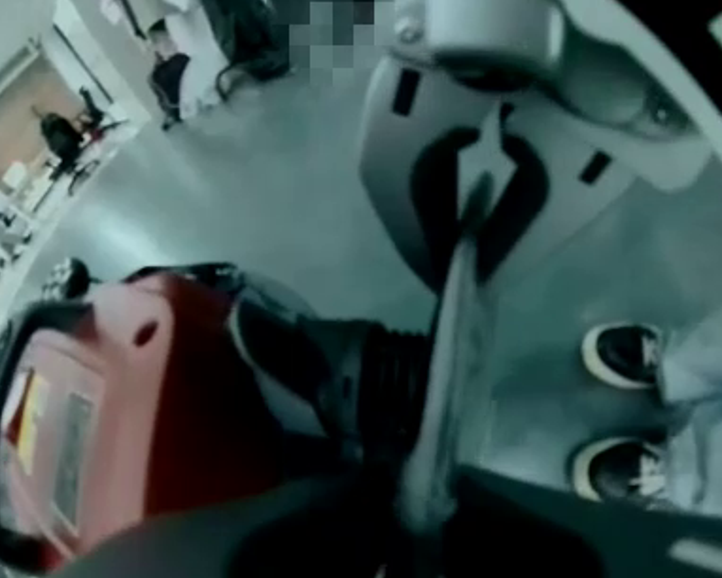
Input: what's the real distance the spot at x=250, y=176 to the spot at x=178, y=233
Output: 317 mm or so.
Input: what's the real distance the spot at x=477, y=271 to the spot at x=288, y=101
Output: 1472 mm or so.
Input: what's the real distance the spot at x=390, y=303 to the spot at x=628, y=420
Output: 492 mm or so.
